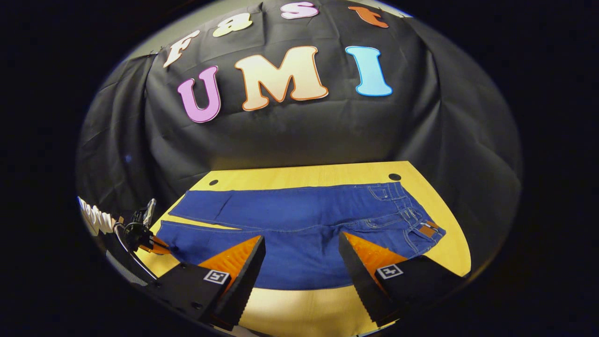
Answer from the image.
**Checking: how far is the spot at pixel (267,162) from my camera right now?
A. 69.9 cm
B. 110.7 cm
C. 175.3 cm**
A

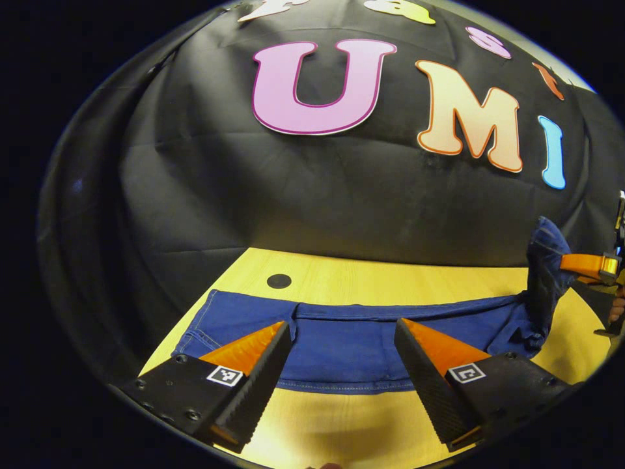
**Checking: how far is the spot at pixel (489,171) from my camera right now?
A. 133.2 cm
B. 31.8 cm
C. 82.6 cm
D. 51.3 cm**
B

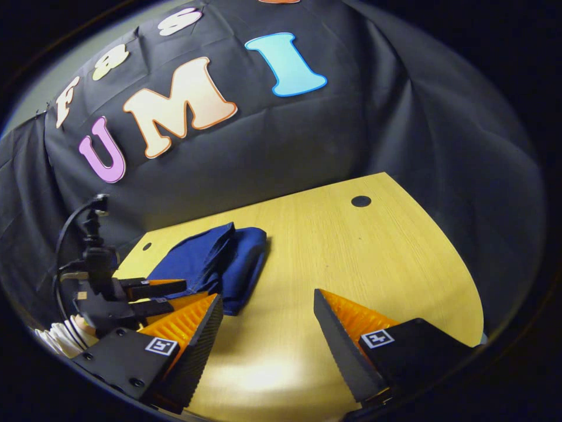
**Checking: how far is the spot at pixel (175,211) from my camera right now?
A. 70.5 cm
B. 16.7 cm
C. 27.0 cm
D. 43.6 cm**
A

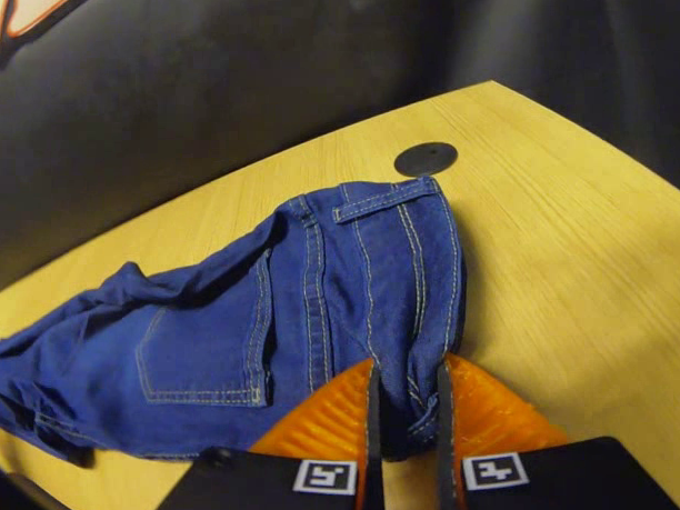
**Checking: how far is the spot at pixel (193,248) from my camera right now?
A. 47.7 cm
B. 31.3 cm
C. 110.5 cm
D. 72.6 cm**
B

